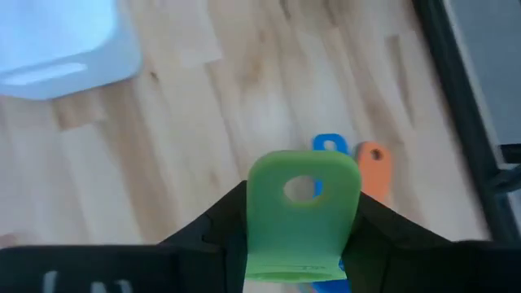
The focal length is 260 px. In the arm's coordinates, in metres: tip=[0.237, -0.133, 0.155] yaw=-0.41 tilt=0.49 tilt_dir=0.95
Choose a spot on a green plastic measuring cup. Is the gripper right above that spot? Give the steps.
Green plastic measuring cup: at (303, 213)
Where the gripper would land: (288, 192)
Error right in the picture ~ -0.001 m
Error up in the picture ~ -0.005 m
Picture right, in the arm's axes = (cos(yaw), sin(yaw)) = (cos(-0.41), sin(-0.41)) = (0.917, -0.399)
Picture up, in the arm's axes = (-sin(yaw), cos(yaw)) = (0.399, 0.917)
Move = error right * picture right + error up * picture up = -0.001 * (0.917, -0.399) + (-0.005) * (0.399, 0.917) = (-0.003, -0.004) m
Target = tip + move = (0.237, -0.133) + (-0.003, -0.004) = (0.234, -0.137) m
Distance to move = sqrt((-0.003)**2 + (-0.004)**2) = 0.005 m
Lined up (within 0.02 m)? 0.005 < 0.02, so yes
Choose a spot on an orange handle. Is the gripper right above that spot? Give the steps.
Orange handle: at (374, 165)
Where the gripper would land: (288, 192)
Error right in the picture ~ 0.092 m
Error up in the picture ~ 0.017 m
Picture right, in the arm's axes = (cos(yaw), sin(yaw)) = (cos(-0.41), sin(-0.41)) = (0.917, -0.399)
Picture up, in the arm's axes = (-sin(yaw), cos(yaw)) = (0.399, 0.917)
Move = error right * picture right + error up * picture up = 0.092 * (0.917, -0.399) + 0.017 * (0.399, 0.917) = (0.091, -0.021) m
Target = tip + move = (0.237, -0.133) + (0.091, -0.021) = (0.328, -0.154) m
Distance to move = sqrt(0.091**2 + (-0.021)**2) = 0.093 m
Lined up (within 0.02 m)? 0.093 >= 0.02, so no
